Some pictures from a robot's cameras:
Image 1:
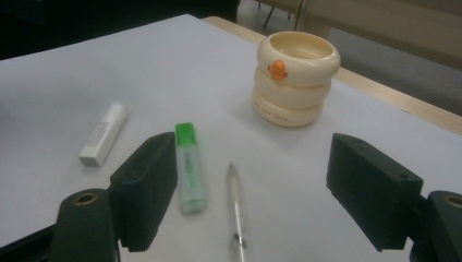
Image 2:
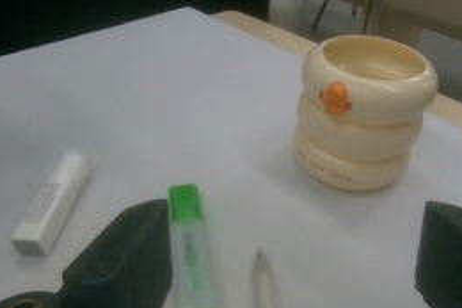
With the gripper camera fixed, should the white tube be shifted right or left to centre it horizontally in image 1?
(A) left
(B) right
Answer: B
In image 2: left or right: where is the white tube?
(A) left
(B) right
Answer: A
